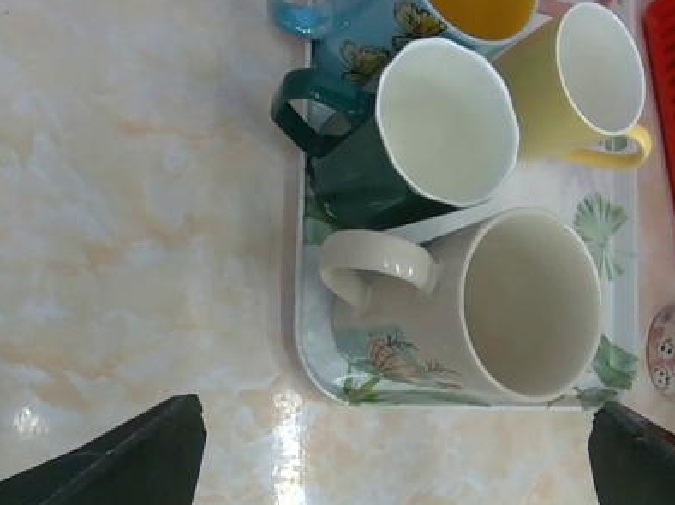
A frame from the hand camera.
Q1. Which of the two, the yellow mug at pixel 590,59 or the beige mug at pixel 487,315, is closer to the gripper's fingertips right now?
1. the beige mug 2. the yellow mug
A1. 1

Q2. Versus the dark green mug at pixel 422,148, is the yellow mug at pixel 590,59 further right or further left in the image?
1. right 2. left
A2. 1

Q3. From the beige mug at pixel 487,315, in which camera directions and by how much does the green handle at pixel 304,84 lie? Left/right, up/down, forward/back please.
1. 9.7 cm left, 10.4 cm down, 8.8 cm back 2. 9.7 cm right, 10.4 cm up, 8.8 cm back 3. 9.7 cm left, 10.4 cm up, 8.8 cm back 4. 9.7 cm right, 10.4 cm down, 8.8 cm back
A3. 3

